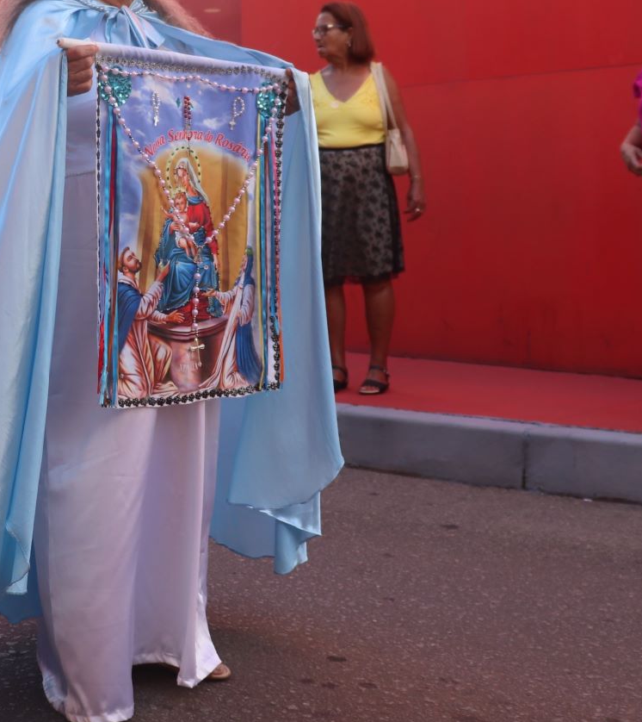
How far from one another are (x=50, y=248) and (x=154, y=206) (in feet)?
0.83

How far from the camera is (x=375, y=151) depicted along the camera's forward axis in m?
7.06

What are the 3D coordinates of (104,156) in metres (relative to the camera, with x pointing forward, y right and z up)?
(2.99, -0.45, 0.43)

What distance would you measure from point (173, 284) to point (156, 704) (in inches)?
36.6

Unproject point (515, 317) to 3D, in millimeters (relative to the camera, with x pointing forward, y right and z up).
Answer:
(8195, 1108, 249)

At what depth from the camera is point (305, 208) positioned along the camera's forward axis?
347 cm

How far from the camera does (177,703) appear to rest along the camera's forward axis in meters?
3.21

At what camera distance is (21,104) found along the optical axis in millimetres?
2911

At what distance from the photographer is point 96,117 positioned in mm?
2978

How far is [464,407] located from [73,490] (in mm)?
3907

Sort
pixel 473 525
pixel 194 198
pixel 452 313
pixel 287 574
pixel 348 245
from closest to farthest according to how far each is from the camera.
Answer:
pixel 194 198 → pixel 287 574 → pixel 473 525 → pixel 348 245 → pixel 452 313

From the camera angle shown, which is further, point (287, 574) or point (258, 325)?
point (287, 574)

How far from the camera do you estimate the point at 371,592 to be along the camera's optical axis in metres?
4.19

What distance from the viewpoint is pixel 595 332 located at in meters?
7.84

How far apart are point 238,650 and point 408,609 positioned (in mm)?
604

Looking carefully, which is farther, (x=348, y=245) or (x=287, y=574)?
(x=348, y=245)

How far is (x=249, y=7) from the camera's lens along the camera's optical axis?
31.8 ft

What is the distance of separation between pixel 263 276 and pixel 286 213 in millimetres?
237

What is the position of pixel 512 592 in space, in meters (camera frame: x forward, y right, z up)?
(4.21, 0.56, -0.68)

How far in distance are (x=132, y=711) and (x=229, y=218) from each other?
1.10 m

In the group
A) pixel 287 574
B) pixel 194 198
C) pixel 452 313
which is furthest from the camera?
pixel 452 313

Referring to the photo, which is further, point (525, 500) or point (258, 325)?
point (525, 500)

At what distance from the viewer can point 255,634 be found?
3757 mm
